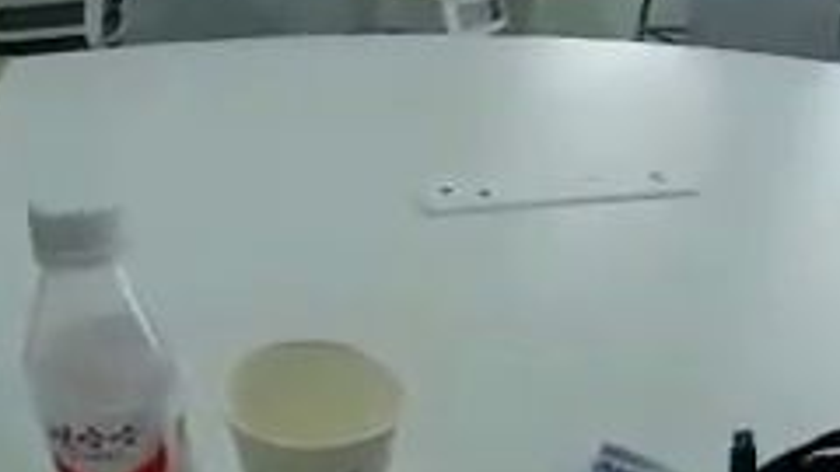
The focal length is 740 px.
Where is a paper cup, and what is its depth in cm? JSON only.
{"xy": [309, 403], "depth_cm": 30.3}
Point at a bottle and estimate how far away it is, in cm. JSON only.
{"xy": [99, 368], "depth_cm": 20.8}
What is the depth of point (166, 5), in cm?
104.9
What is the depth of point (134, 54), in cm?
92.3
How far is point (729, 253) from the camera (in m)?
0.61
